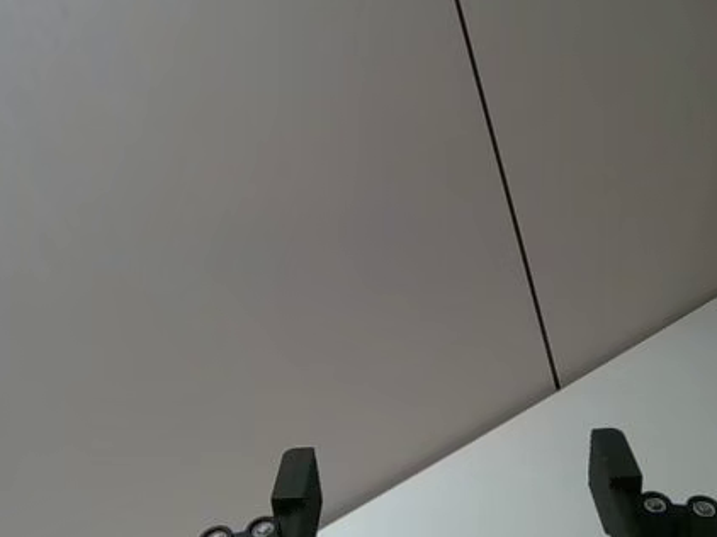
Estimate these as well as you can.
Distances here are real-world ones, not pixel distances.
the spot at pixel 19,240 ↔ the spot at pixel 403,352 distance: 0.28 m
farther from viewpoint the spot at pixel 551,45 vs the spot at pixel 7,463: The spot at pixel 551,45
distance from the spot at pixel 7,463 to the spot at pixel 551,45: 0.50 m
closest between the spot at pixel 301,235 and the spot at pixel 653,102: The spot at pixel 301,235
